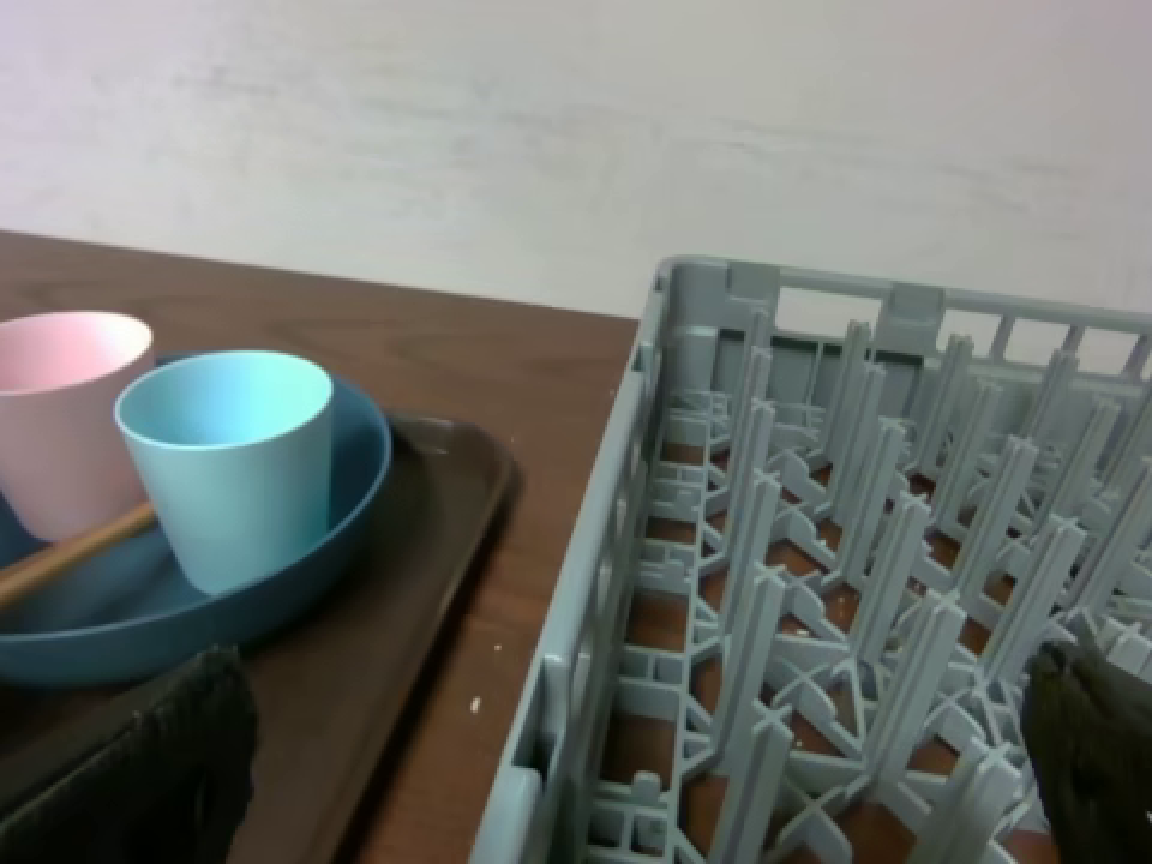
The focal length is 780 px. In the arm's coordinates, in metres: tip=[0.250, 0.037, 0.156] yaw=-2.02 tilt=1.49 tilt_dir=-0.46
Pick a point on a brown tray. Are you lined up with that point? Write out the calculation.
Brown tray: pixel (337, 668)
Where the gripper would land if lowered vertically: below the image
Error right in the image ≈ -0.102 m
Error up in the image ≈ 0.152 m
Image right, in the arm's axes = (cos(yaw), sin(yaw)) = (cos(-2.02), sin(-2.02)) = (-0.434, -0.901)
Image up, in the arm's axes = (-sin(yaw), cos(yaw)) = (0.901, -0.434)
Move = error right × image right + error up × image up = -0.102 × (-0.434, -0.901) + 0.152 × (0.901, -0.434) = (0.181, 0.026) m
New position = tip + move = (0.250, 0.037) + (0.181, 0.026) = (0.431, 0.063) m
Length of the move = √(0.181² + 0.026²) = 0.183 m
Lined up (within 0.02 m)? 0.183 ≥ 0.02, so no
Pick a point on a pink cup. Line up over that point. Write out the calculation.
Pink cup: pixel (44, 442)
Where the gripper would land if lowered vertically: below the image
Error right in the image ≈ -0.220 m
Error up in the image ≈ 0.191 m
Image right, in the arm's axes = (cos(yaw), sin(yaw)) = (cos(-2.02), sin(-2.02)) = (-0.434, -0.901)
Image up, in the arm's axes = (-sin(yaw), cos(yaw)) = (0.901, -0.434)
Move = error right × image right + error up × image up = -0.220 × (-0.434, -0.901) + 0.191 × (0.901, -0.434) = (0.268, 0.115) m
New position = tip + move = (0.250, 0.037) + (0.268, 0.115) = (0.518, 0.152) m
Length of the move = √(0.268² + 0.115²) = 0.292 m
Lined up to begin with (within 0.02 m)? 0.292 ≥ 0.02, so no
